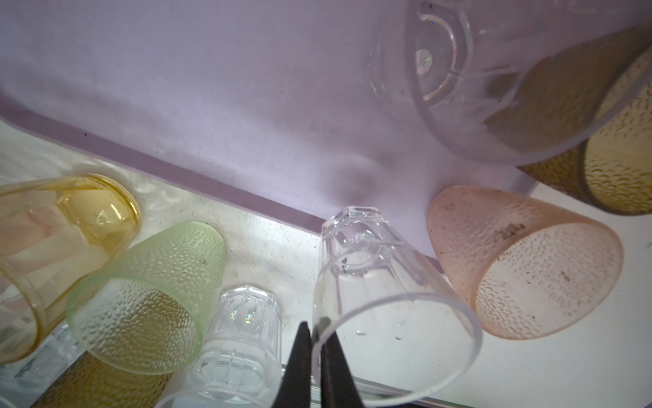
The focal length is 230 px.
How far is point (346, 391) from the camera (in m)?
0.06
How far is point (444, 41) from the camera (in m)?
0.14
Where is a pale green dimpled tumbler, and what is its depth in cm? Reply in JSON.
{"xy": [141, 309], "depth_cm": 16.5}
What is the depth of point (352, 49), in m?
0.14
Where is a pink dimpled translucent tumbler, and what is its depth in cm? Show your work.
Position in the image: (501, 230)
Opposite edges: (494, 335), (537, 200)
Size in the image = √((537 − 494)² + (335 − 200)²) = 142 px
Actual size ≈ 7.4 cm
Depth = focal length × actual size ÷ size in the image = 230 × 7.4 ÷ 142 = 12.0 cm
